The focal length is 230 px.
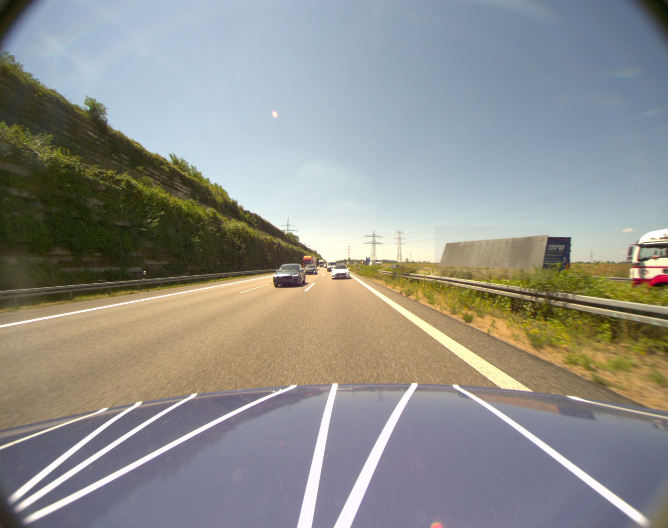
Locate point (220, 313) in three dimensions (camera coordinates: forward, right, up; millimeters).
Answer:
(8527, -4181, -1691)

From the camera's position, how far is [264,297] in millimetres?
11978

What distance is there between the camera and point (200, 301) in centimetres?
1132

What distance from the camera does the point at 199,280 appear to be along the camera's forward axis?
25.1 m

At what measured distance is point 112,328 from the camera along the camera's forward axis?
262 inches

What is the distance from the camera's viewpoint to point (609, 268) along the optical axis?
23438 mm

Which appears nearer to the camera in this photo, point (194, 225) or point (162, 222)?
point (162, 222)

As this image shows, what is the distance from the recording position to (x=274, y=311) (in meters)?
8.46

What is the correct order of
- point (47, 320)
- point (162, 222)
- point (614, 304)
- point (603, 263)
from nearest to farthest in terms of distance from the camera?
point (614, 304) → point (47, 320) → point (162, 222) → point (603, 263)

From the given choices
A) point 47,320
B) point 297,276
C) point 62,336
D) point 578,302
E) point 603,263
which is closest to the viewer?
point 578,302

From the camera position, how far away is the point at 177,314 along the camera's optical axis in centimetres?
837

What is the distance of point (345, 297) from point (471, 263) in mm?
24136

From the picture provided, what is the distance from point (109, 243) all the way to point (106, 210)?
2.85m

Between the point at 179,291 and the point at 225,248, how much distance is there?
19231mm

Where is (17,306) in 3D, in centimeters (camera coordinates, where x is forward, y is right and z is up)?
(967, -1310, -165)

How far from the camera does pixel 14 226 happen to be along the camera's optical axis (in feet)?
39.2

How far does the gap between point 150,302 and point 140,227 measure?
11644 mm

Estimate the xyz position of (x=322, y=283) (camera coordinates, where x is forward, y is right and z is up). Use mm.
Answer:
(19162, -1040, -1411)

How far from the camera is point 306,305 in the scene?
952cm

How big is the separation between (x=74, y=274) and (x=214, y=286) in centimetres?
802

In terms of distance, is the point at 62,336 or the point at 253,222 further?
the point at 253,222

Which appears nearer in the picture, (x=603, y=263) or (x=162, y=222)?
(x=162, y=222)

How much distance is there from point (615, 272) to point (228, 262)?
4446cm
